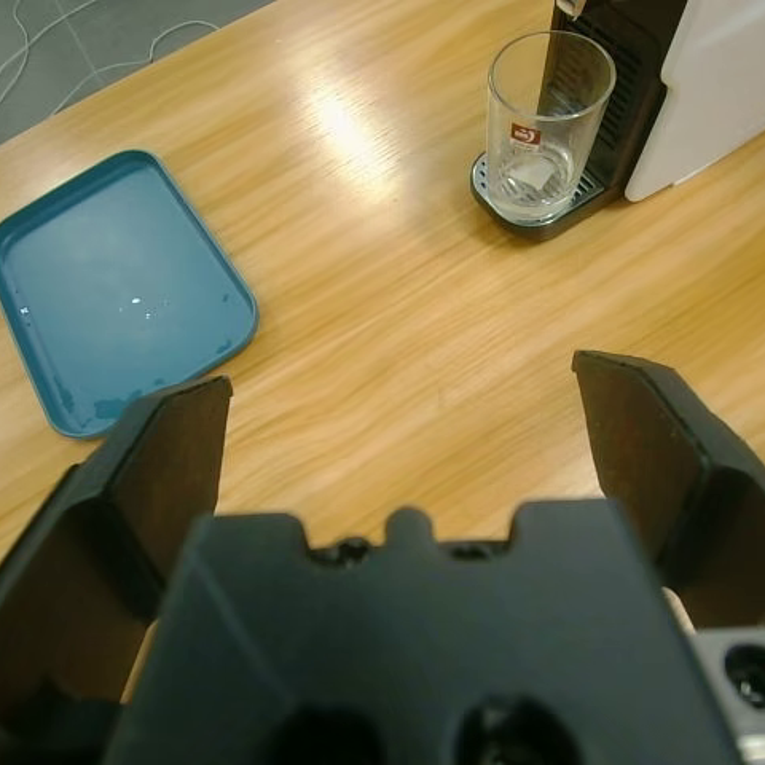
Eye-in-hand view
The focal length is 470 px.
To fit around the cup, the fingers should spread 6.7 cm.
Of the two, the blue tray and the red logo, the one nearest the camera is the red logo.
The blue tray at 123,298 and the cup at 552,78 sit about 35.4 cm from each other.
